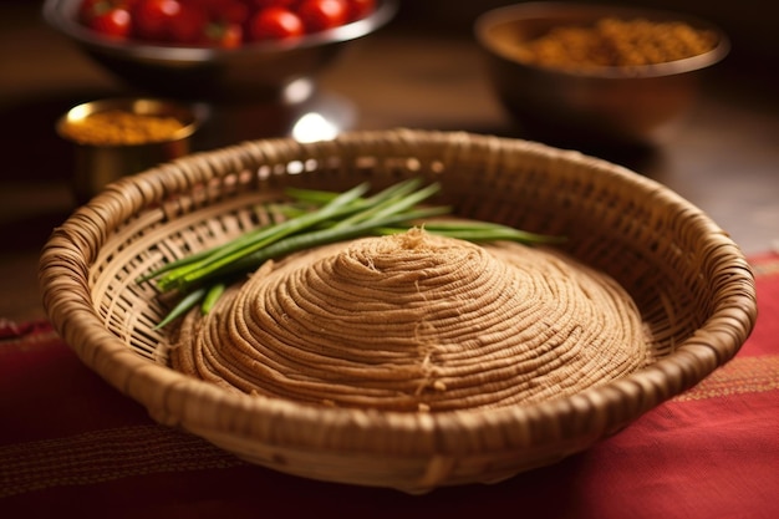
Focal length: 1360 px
> Does the camera see the surface at <428, 298> at a greater distance than the bowl of spice at pixel <125, 138>? Return a boolean.
False
> Does the camera see the red tomato at pixel <275, 25> at a greater distance than the surface at <273, 198>? Return a boolean.
True
> Does the camera see the surface at <707, 10> at a greater distance than the surface at <641, 385>? Return a boolean.
True
> In three-dimensional space, how far apart are the red tomato at pixel <275, 25> and the bowl of spice at pixel <125, 138>? Give it in millimeters. A rough figure will do.
153mm.
